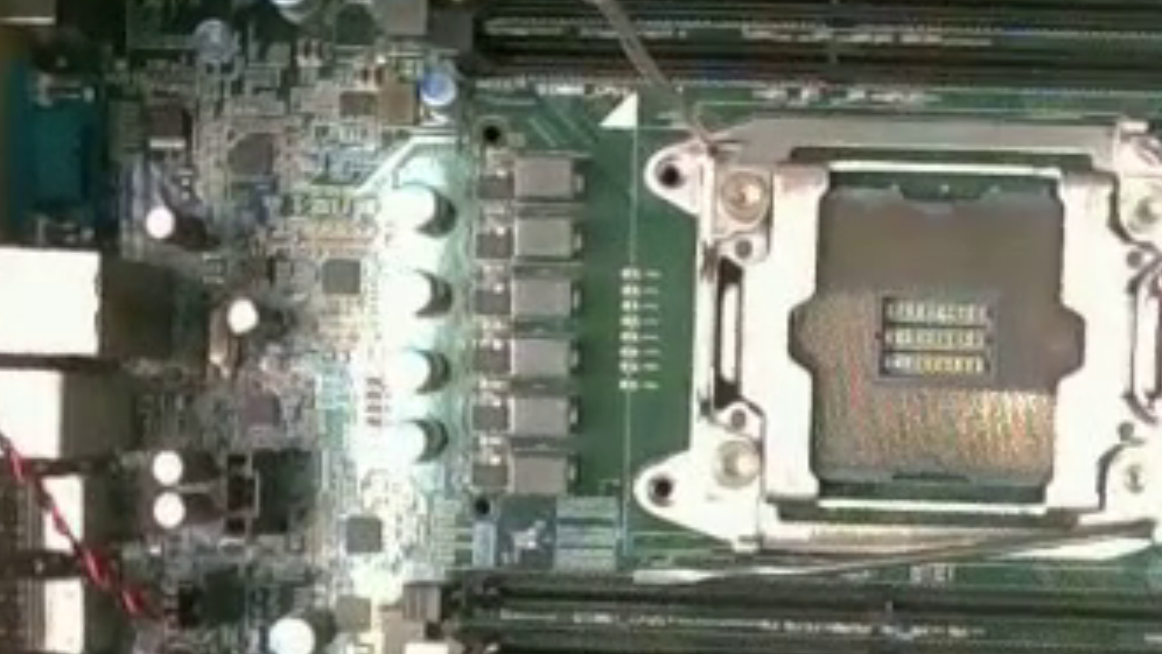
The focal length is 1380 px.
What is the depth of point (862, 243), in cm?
24.1
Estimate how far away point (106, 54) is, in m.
0.247
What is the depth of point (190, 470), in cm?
24.1
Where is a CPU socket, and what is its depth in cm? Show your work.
Pixel: (932, 295)
Edges: (931, 543), (941, 119)
Size in the image = √((941 - 931)² + (543 - 119)²) = 424 px
Physical size ≈ 7.4 cm
Distance from the camera = focal length × physical size / size in the image = 1380 × 7.4 / 424 = 24.1 cm
